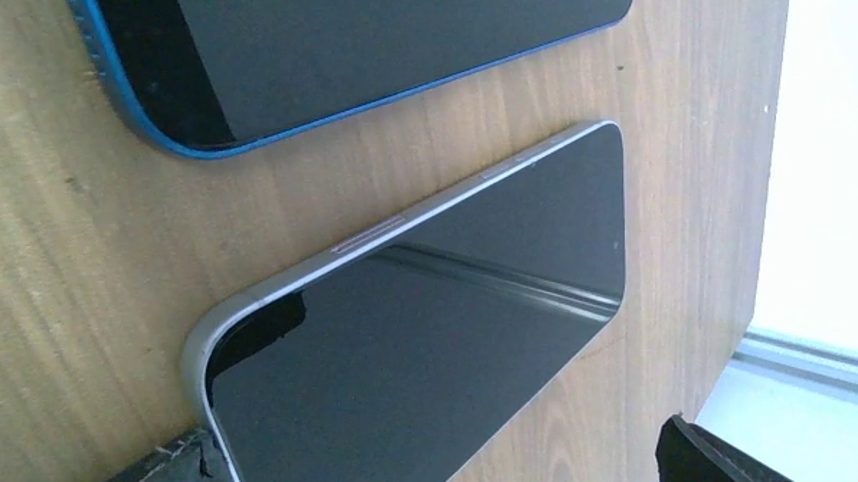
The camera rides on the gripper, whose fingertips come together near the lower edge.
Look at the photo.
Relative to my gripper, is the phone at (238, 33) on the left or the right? I'd say left.
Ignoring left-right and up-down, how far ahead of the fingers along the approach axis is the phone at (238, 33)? Approx. 1.7 cm.
